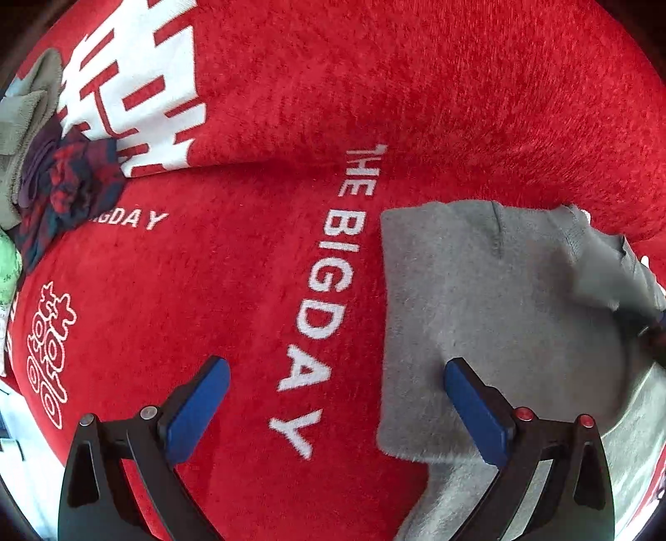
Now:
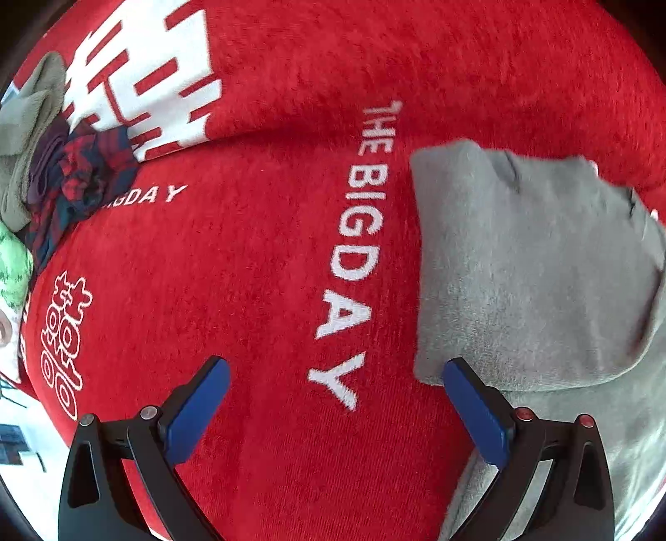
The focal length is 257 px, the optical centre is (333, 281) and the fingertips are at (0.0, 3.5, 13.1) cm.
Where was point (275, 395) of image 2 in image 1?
[240, 435]
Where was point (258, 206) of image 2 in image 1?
[233, 246]
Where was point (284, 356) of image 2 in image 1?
[249, 401]
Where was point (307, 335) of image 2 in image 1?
[270, 386]
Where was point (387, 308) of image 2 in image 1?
[346, 370]
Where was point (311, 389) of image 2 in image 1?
[271, 436]
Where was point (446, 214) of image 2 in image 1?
[408, 280]
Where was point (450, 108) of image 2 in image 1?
[439, 153]
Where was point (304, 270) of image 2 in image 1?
[272, 320]
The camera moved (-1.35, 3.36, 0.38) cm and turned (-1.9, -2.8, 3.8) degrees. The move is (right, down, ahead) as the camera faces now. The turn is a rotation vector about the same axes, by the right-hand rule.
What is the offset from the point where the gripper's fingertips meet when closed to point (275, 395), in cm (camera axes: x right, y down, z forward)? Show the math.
Same point in image 1: (240, 435)
Lens distortion: too large to triangulate
Depth by eye ≈ 14.7 cm
Right of the camera ≈ -3.7 cm
Down from the camera ≈ 7.2 cm
From the fingertips = (right, down, depth) - fingertips = (-3.7, 7.2, 14.7) - (0.0, 3.5, 13.1) = (-3.7, 3.7, 1.6) cm
Is that point where the fingertips would close? no
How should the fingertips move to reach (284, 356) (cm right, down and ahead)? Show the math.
Same point in image 1: (249, 401)
Lens distortion: too large to triangulate
Depth by eye ≈ 15.7 cm
Right of the camera ≈ -3.1 cm
Down from the camera ≈ 4.8 cm
From the fingertips = (right, down, depth) - fingertips = (-3.1, 4.8, 15.7) - (0.0, 3.5, 13.1) = (-3.1, 1.3, 2.6) cm
Is that point where the fingertips would close? no
